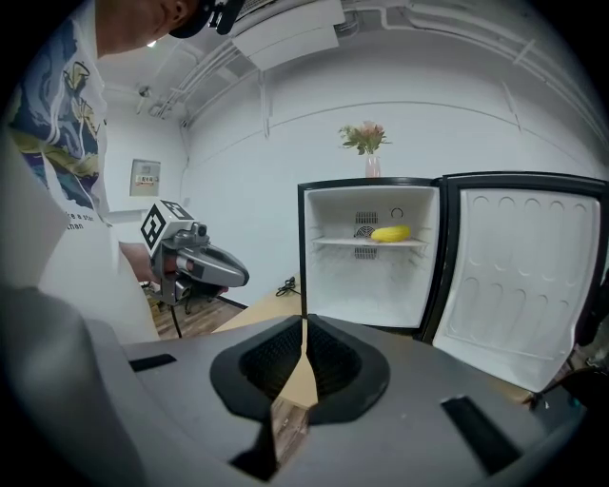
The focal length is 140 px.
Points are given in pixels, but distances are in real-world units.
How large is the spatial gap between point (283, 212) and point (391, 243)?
105.6 centimetres

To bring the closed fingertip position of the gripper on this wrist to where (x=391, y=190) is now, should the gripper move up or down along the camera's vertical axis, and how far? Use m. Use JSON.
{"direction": "up", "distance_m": 0.197}

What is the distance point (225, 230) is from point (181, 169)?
158.9cm

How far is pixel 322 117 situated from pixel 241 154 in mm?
952

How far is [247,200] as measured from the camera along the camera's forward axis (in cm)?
143.4

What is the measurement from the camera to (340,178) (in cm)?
104.9

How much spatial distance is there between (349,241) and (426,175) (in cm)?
93.0

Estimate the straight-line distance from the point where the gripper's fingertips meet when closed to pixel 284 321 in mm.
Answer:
12

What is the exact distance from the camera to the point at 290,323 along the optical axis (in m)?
0.097

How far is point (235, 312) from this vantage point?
1.733 metres

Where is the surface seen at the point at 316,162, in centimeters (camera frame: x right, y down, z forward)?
(9.2, -67.3, 110.1)

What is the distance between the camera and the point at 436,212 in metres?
0.296

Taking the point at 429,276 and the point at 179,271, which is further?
the point at 429,276

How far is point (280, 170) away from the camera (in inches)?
48.76

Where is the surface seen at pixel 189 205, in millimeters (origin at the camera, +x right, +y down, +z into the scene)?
(-1877, -606, 1936)

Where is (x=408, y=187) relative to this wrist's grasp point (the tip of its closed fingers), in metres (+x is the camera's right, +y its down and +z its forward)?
(0.275, -0.197, 0.206)

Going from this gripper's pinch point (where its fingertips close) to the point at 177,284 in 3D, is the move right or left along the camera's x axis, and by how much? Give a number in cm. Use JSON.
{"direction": "left", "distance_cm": 19.4}

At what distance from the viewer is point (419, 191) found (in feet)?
1.044

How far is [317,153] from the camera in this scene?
1085 mm

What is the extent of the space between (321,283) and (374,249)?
0.259 m

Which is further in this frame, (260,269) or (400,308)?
(260,269)

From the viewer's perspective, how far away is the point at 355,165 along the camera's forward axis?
98.8cm

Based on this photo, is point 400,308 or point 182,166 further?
point 182,166

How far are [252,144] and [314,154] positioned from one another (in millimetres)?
751

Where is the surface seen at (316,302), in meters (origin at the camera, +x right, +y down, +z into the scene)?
(0.039, 0.211, 0.484)

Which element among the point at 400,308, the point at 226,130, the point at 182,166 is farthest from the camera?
the point at 182,166

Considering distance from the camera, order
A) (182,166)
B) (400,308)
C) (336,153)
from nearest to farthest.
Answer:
(400,308)
(336,153)
(182,166)
